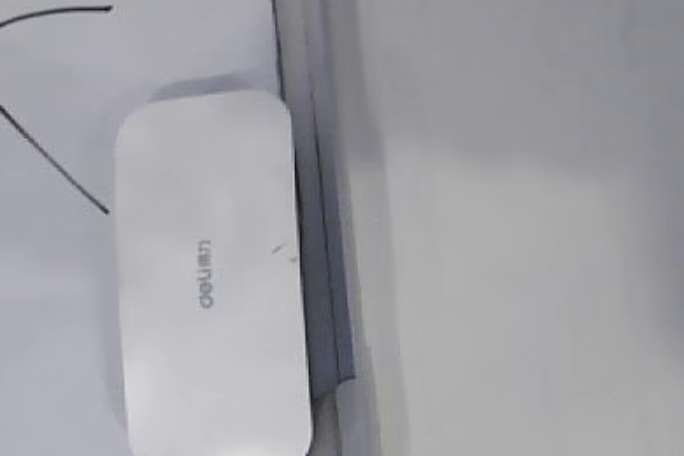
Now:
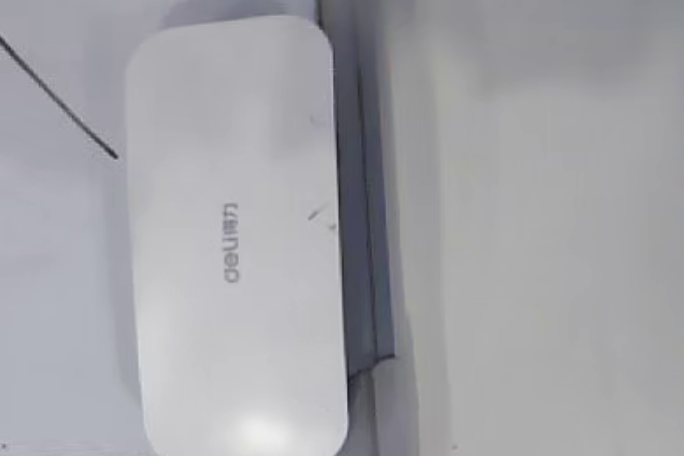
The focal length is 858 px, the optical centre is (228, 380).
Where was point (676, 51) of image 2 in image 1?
[589, 114]
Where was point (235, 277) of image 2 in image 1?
[209, 303]
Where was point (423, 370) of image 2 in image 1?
[382, 394]
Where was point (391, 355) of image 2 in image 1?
[353, 376]
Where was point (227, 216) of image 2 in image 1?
[201, 251]
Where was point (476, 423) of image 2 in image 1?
[431, 441]
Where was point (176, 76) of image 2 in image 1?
[158, 136]
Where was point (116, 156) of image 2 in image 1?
[107, 212]
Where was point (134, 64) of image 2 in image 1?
[122, 127]
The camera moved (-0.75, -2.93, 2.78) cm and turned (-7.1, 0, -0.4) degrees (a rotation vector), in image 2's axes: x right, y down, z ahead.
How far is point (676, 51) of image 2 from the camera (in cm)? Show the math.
Match in image 1: (589, 114)
Lens distortion: small
Without the rotation = (589, 114) rotated by (7.1, 0, 0.4) degrees = (609, -5)
Parallax in x = 609 - 676 = -67 px
Pixels from centre = 609 - 228 = 381 px
Depth = (focal length * move right - pixels from centre * move ahead) / parallax = (858 * (-0.75) - 381 * 2.78) / (-67) = (-643.5 - 1059.18) / (-67) = -1702.68 / (-67) = 25.4 cm
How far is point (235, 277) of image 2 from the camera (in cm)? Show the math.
Match in image 1: (209, 303)
Lens distortion: small
Without the rotation = (209, 303) rotated by (7.1, 0, 0.4) degrees = (210, 194)
Parallax in y = 194 - 277 = -83 px
Pixels from centre = 194 - 380 = -186 px
Depth = (focal length * move down - pixels from centre * move ahead) / parallax = (858 * (-2.93) - (-186) * 2.78) / (-83) = (-2513.94 - (-517.08)) / (-83) = -1996.86 / (-83) = 24.1 cm
